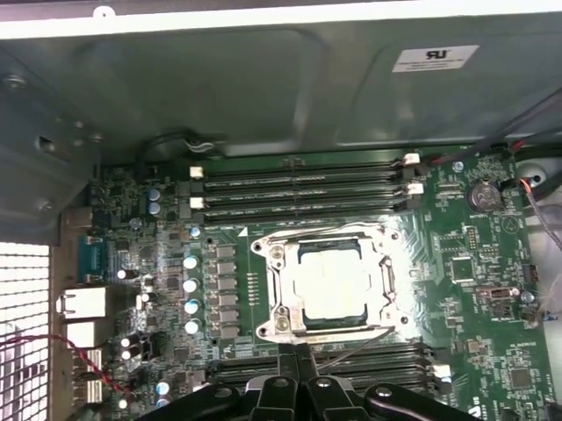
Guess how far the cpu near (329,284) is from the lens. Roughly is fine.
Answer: around 225mm
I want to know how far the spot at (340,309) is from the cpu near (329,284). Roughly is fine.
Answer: around 17mm
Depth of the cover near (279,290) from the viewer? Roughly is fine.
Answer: around 227mm
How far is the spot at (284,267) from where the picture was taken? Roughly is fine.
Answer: around 229mm
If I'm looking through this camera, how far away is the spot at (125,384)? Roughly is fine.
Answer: around 203mm
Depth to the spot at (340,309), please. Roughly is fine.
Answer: around 223mm
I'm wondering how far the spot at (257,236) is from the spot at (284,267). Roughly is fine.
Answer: around 28mm
